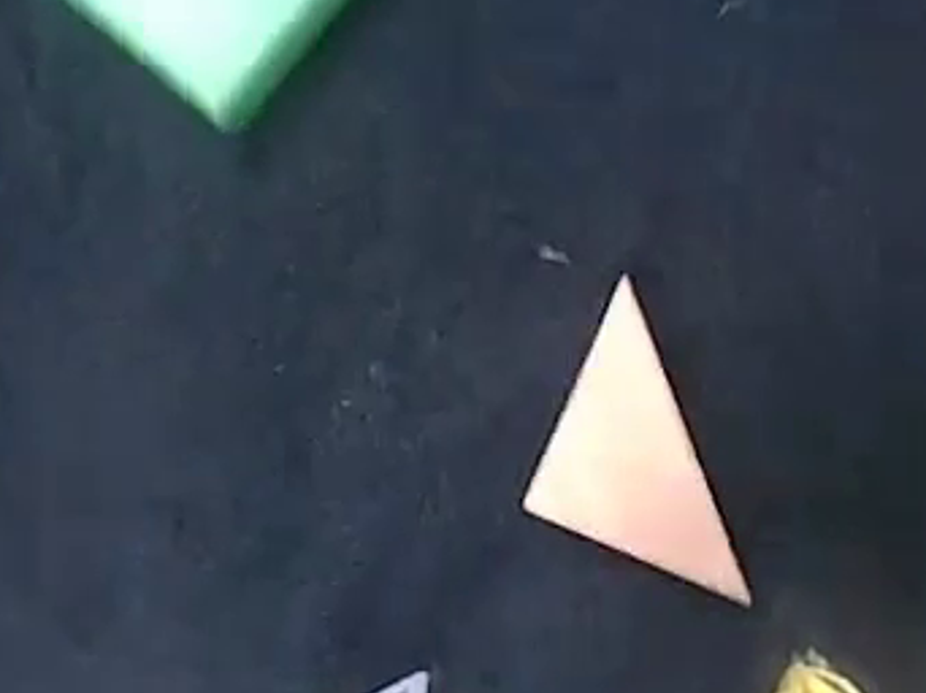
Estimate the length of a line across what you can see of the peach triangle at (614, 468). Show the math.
Actual span: about 2.4 cm
Edge pixels: (522, 504), (689, 440)
Span in the image = sqrt((689 - 522)^2 + (504 - 440)^2) = 179 px
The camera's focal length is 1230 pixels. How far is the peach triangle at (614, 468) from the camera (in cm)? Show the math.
Depth = focal length * actual span / span in the image = 1230 * 2.4 / 179 = 16.5 cm
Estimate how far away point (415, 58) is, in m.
0.171
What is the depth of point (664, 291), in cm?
17.1
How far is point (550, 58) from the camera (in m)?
0.170
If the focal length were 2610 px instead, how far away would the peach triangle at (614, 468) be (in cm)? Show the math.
Depth = focal length * actual span / span in the image = 2610 * 2.4 / 179 = 35.0 cm
